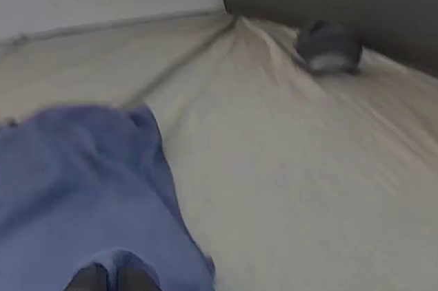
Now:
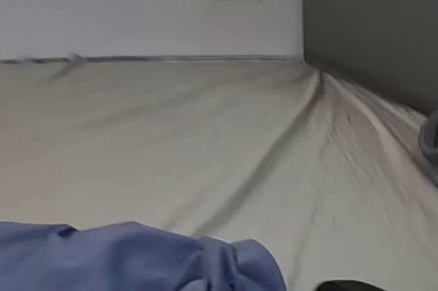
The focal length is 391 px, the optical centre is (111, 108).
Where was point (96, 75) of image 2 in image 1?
[40, 47]
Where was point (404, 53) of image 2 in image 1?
out of view
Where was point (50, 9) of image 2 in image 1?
out of view
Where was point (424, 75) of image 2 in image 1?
out of view
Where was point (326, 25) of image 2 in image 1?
out of view
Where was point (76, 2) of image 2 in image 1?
out of view
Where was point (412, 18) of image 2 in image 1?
out of view
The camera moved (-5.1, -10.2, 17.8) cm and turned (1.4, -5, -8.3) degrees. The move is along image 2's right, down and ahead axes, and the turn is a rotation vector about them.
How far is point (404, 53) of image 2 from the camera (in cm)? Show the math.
Same point in image 1: out of view, so can't triangulate
Depth: about 68.8 cm
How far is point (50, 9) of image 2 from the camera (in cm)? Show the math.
Same point in image 1: out of view, so can't triangulate
Depth: about 130.2 cm
